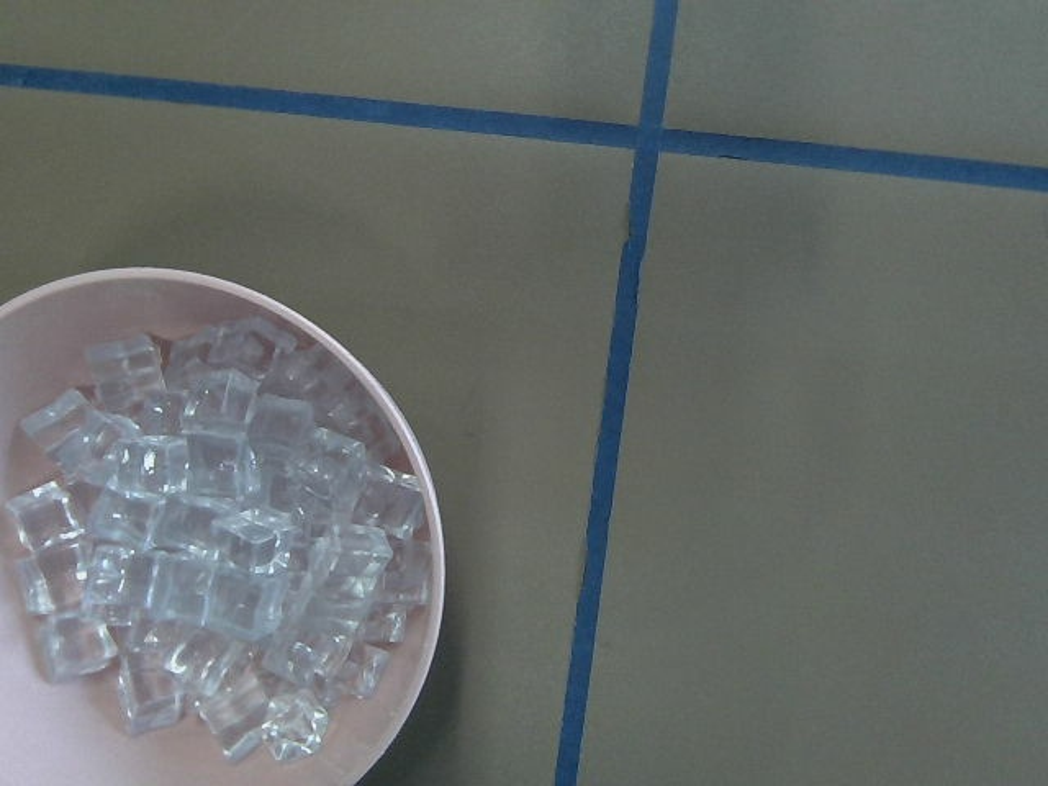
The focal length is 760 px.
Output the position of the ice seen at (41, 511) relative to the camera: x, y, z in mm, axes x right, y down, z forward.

[-199, 50, 311]

